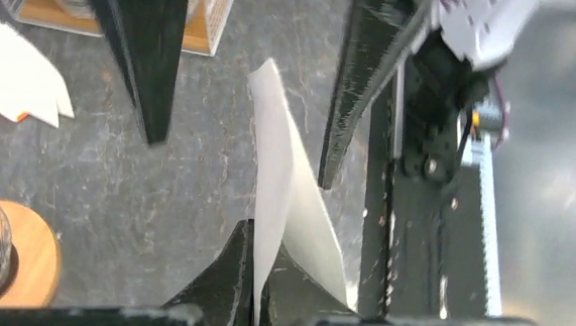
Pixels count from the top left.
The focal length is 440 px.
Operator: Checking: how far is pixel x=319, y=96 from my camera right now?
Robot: Pixel x=319, y=96 is at a depth of 24.1 inches.
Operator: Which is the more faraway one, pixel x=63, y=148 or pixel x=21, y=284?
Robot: Between pixel x=21, y=284 and pixel x=63, y=148, the one that lies farther from the camera is pixel x=63, y=148.
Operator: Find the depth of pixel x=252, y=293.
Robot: The camera's distance to pixel x=252, y=293 comes out to 3.6 inches.
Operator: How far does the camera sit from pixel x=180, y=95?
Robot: From the look of it, pixel x=180, y=95 is 23.3 inches from the camera.
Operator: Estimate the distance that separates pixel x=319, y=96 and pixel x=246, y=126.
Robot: The real-world distance between pixel x=319, y=96 and pixel x=246, y=126 is approximately 4.4 inches.
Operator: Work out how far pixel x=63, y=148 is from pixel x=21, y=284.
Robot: A straight line from pixel x=63, y=148 to pixel x=21, y=284 would be 10.0 inches long.
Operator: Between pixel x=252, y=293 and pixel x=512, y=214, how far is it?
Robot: The real-world distance between pixel x=512, y=214 and pixel x=252, y=293 is approximately 21.6 inches.
